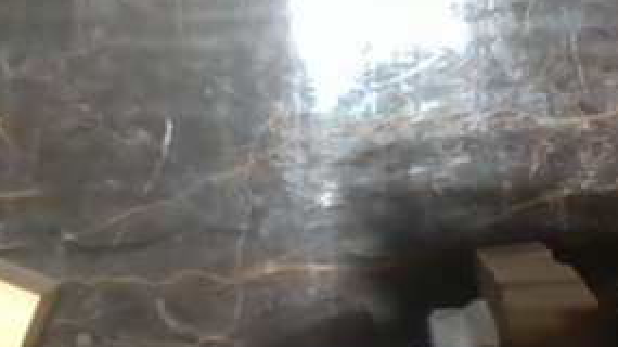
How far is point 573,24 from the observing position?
0.893ft

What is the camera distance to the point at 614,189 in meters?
0.28

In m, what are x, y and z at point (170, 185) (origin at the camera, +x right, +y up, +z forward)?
(-0.039, -0.003, 0.284)

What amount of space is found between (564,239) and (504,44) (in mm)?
58

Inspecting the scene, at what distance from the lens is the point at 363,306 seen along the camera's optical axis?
0.929 ft

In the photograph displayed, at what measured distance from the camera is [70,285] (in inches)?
11.37

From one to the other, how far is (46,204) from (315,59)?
87mm

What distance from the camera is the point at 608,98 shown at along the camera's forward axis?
273 mm

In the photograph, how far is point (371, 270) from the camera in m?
0.28

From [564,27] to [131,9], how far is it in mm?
123

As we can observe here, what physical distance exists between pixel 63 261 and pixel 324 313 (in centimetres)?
7.5

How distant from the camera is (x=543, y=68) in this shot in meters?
0.27

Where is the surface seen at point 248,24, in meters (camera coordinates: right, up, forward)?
(-0.017, 0.042, 0.279)

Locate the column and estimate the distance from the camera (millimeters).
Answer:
[534,296], 206 millimeters

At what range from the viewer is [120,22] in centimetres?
28.2
